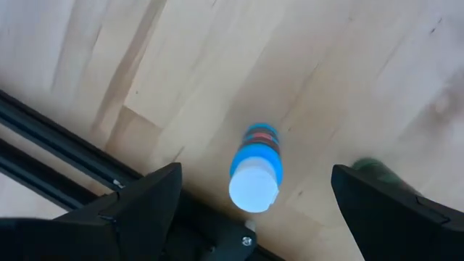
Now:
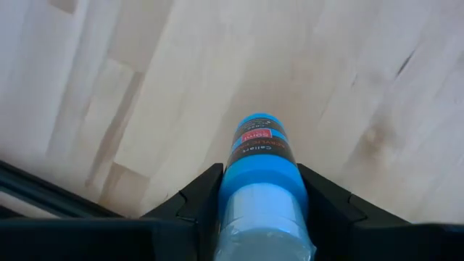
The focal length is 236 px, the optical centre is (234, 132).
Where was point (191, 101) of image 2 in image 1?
[220, 38]
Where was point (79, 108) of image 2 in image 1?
[87, 37]
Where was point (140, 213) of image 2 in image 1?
[150, 167]
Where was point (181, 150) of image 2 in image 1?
[202, 98]
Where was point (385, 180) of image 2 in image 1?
[447, 161]
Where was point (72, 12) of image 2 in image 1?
out of view
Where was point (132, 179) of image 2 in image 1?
[142, 127]
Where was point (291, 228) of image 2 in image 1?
moved
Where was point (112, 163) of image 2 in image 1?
[122, 106]
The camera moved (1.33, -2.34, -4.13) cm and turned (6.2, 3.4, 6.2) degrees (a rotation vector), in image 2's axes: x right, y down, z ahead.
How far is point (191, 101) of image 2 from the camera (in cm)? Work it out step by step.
In image 1: (220, 38)
Lens distortion: small
Corrected for the turn = (220, 38) rotated by (-6.2, -3.4, -6.2) degrees = (198, 69)
Disparity in y = 69 - 101 = -32 px
Pixels from centre = 69 - 132 = -63 px
Depth = (focal length * move down - pixels from centre * move ahead) / disparity = (236 * (-2.34) - (-63) * (-4.13)) / (-32) = (-552.24 - 260.19) / (-32) = -812.43 / (-32) = 25.4 cm
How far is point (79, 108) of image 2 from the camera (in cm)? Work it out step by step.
In image 1: (87, 37)
Lens distortion: small
Corrected for the turn = (87, 37) rotated by (-6.2, -3.4, -6.2) degrees = (64, 79)
Disparity in y = 79 - 108 = -29 px
Pixels from centre = 79 - 132 = -53 px
Depth = (focal length * move down - pixels from centre * move ahead) / disparity = (236 * (-2.34) - (-53) * (-4.13)) / (-29) = (-552.24 - 218.89) / (-29) = -771.13 / (-29) = 26.6 cm
